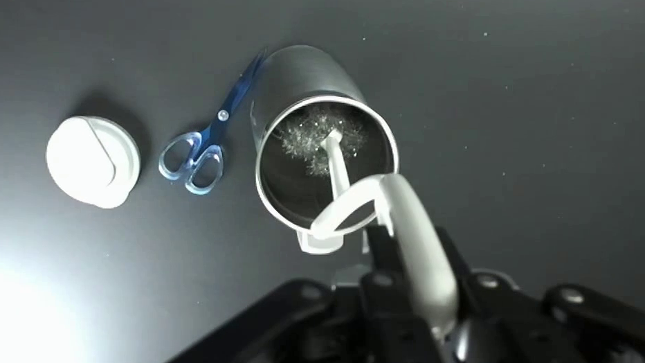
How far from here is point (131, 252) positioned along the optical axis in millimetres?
552

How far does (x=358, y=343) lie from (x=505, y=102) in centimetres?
47.3

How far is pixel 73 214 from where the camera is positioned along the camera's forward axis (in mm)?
529

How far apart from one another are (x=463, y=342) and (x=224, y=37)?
420mm

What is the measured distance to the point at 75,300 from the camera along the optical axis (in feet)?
1.854

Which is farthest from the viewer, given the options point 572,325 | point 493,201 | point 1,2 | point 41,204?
point 493,201

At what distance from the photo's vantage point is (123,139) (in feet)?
1.635

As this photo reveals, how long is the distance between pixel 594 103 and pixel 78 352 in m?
0.648

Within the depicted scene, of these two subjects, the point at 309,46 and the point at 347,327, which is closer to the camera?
the point at 347,327

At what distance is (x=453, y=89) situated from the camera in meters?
0.529

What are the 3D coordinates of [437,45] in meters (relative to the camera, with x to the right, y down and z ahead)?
(0.114, -0.135, 0.512)

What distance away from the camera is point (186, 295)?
22.75 inches

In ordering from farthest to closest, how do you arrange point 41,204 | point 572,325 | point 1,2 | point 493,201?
point 493,201 > point 41,204 > point 1,2 > point 572,325

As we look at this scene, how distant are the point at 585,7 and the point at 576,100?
0.093m

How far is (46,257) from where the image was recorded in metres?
0.543

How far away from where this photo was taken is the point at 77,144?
1.601ft

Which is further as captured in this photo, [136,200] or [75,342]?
[75,342]

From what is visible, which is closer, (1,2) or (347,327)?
(347,327)

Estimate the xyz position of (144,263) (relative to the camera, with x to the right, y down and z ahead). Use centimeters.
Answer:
(-19.8, 9.1, 55.8)

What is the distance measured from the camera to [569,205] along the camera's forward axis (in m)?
0.593

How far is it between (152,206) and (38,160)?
11.8cm

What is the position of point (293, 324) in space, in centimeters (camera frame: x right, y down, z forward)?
(-0.6, 3.1, 10.7)

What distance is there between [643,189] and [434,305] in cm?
58.4
